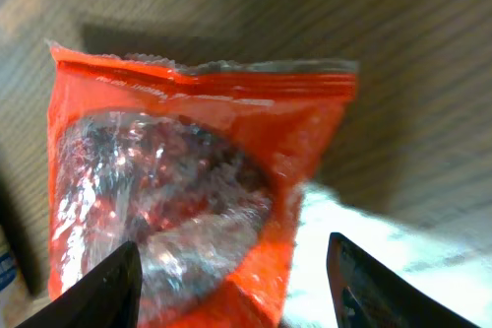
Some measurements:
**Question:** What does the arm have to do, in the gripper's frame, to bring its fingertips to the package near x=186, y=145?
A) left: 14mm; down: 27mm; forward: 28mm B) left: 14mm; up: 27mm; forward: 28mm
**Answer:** B) left: 14mm; up: 27mm; forward: 28mm

